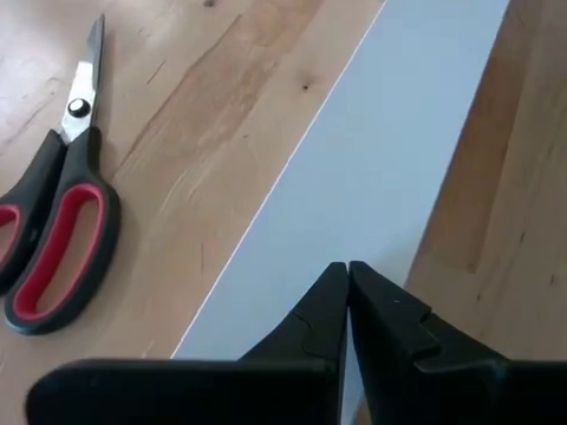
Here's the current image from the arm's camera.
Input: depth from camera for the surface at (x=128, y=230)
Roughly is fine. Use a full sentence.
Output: The distance between the camera and the surface at (x=128, y=230) comes out to 176 millimetres.
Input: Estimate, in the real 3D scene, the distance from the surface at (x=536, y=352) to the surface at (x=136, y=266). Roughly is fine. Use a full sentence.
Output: A string stretched from the surface at (x=536, y=352) to the surface at (x=136, y=266) would measure 164 millimetres.
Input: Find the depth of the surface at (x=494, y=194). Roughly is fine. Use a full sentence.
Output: The distance between the lens and the surface at (x=494, y=194) is 166 millimetres.
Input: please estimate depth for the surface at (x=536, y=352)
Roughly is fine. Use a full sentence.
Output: The estimated depth of the surface at (x=536, y=352) from the camera is 136 millimetres.
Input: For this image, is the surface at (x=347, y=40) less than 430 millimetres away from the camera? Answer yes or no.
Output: Yes.
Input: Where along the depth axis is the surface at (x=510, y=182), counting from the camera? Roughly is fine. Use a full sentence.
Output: The picture puts the surface at (x=510, y=182) at a depth of 168 millimetres.
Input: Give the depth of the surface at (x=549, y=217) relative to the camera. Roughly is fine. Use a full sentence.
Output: The surface at (x=549, y=217) lies at roughly 159 millimetres from the camera.
